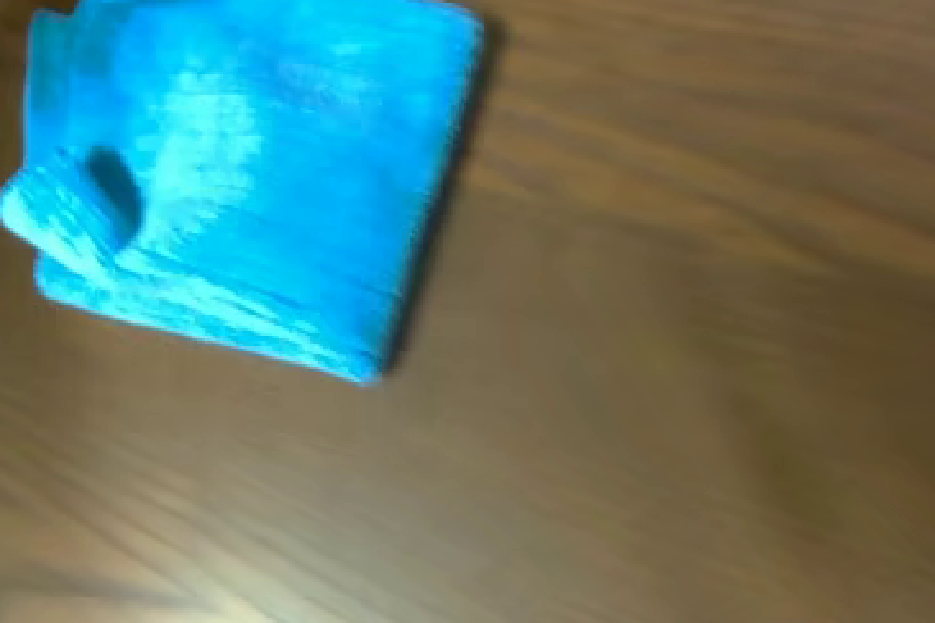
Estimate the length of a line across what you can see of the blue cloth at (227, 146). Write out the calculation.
Real size ~ 15.7 cm
Edges: (27, 94), (431, 200)
Apparent size = sqrt((431 - 27)**2 + (200 - 94)**2) = 418 px
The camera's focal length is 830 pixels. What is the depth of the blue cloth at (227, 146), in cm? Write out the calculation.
Depth = focal length * real size / apparent size = 830 * 15.7 / 418 = 31.2 cm
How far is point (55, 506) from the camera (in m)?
0.333
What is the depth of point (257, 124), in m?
0.294
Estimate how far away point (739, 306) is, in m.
0.274
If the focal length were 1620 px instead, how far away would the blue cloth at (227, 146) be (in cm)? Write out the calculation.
Depth = focal length * real size / apparent size = 1620 * 15.7 / 418 = 60.8 cm
